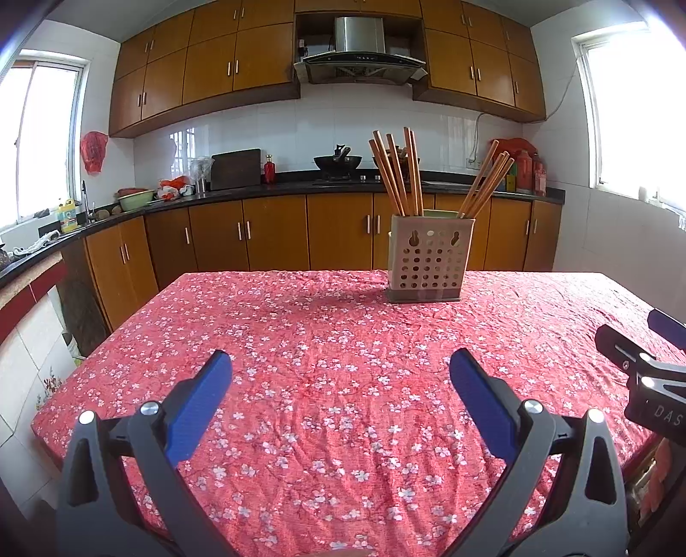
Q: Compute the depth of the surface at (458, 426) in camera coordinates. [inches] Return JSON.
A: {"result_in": 7.8}
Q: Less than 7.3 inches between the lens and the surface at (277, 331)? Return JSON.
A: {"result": false}
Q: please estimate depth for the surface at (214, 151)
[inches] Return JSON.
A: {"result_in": 70.8}
